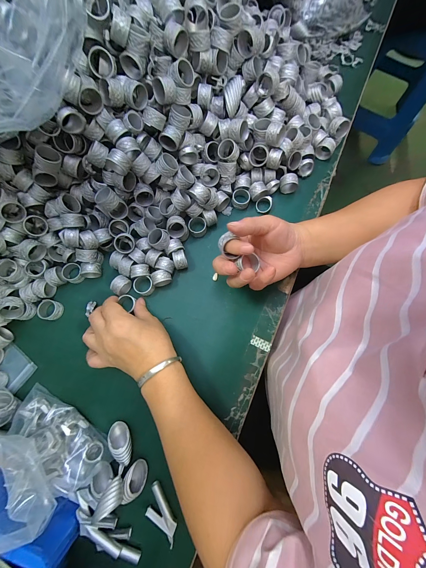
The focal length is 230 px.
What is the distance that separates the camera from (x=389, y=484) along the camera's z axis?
0.121m

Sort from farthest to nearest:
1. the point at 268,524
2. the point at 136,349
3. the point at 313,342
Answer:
the point at 136,349
the point at 313,342
the point at 268,524

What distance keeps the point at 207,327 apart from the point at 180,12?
1.252ft

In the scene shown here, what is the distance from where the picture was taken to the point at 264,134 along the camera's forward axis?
322mm

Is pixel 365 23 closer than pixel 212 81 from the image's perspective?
No

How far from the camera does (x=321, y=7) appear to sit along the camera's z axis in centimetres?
37.5

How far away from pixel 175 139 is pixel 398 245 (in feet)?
0.936

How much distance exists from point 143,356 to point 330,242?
0.261 m

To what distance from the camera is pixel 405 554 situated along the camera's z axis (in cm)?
10.1

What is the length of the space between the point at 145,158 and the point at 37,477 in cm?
37.8

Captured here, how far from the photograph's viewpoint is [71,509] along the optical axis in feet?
0.904

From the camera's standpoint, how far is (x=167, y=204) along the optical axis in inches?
13.54

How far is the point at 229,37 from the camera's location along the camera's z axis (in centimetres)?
28.5

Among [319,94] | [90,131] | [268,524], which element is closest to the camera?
[268,524]

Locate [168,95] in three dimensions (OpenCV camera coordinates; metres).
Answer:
(-0.055, -0.233, 0.284)

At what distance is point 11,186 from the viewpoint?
0.988ft

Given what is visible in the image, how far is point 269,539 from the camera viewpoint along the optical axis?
166 mm

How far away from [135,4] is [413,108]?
1090 mm

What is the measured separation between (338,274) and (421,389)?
13.3cm

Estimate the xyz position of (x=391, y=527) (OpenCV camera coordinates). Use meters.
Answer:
(0.085, 0.116, 0.110)

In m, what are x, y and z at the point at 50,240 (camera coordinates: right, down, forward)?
(-0.234, -0.062, 0.330)

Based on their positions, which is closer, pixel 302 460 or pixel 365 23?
pixel 302 460

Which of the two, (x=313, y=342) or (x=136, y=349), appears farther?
(x=136, y=349)
